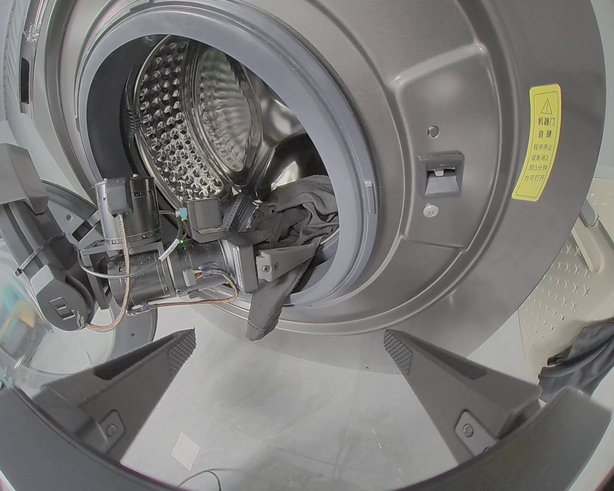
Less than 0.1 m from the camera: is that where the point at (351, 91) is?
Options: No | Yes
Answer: Yes
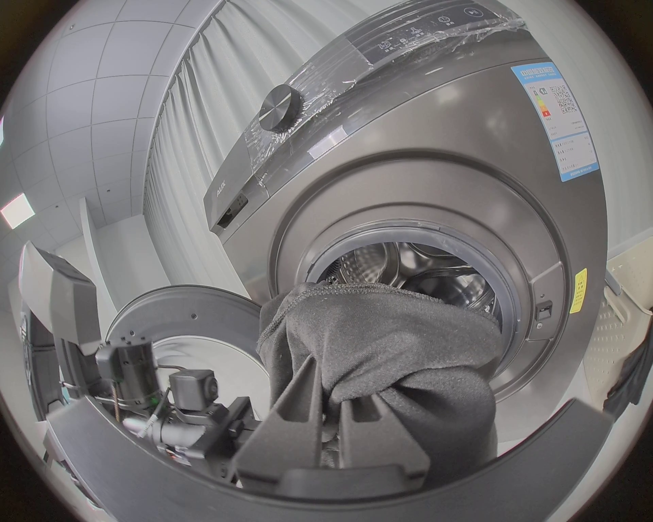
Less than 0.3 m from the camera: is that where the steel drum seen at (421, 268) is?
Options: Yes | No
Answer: No
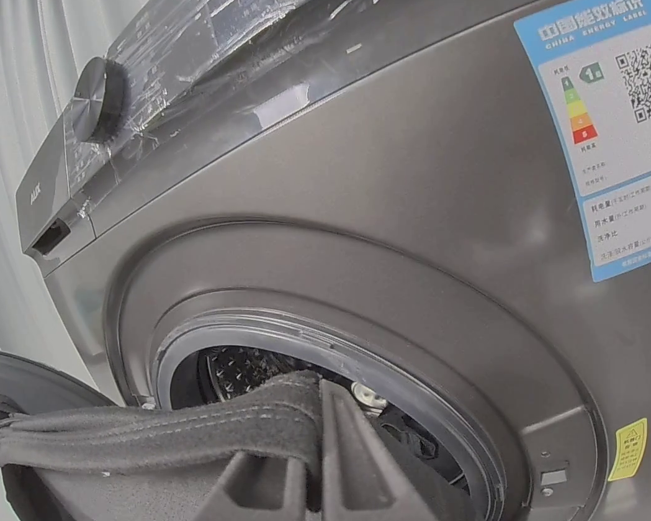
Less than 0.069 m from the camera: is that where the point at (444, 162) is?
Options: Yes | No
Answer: No
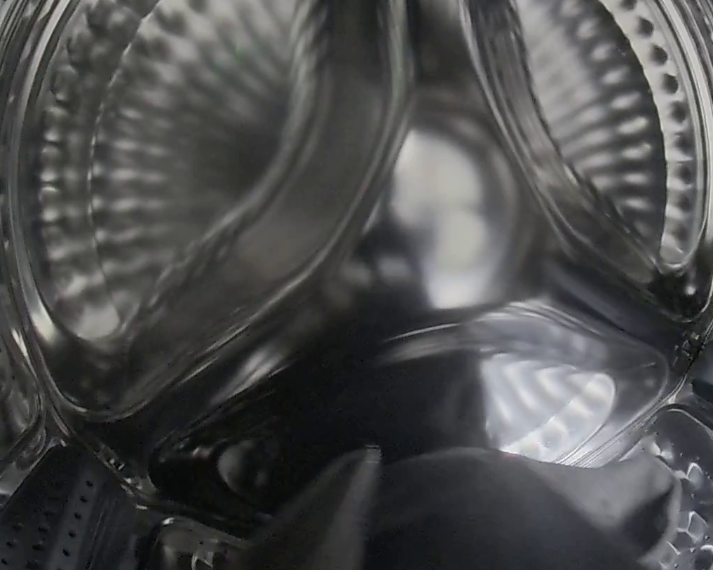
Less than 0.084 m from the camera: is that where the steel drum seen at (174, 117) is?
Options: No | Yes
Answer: No
